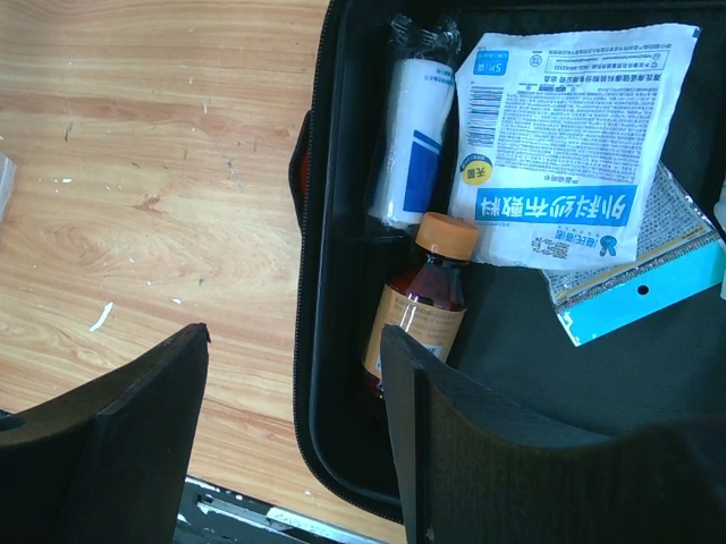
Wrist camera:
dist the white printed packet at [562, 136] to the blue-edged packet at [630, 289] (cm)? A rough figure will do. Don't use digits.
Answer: Nine centimetres
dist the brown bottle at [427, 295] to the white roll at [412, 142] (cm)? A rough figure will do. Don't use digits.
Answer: Eight centimetres
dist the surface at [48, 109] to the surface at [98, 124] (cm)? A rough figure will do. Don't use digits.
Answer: Five centimetres
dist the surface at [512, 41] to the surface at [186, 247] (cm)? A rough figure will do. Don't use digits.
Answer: Twenty-three centimetres
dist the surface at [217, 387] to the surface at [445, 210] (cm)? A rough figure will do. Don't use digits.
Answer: Twenty centimetres
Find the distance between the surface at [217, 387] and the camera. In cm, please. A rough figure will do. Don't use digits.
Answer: Thirty-four centimetres
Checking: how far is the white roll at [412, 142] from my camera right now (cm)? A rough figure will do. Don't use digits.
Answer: Twenty-four centimetres
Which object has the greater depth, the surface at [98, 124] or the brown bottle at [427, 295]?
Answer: The surface at [98, 124]
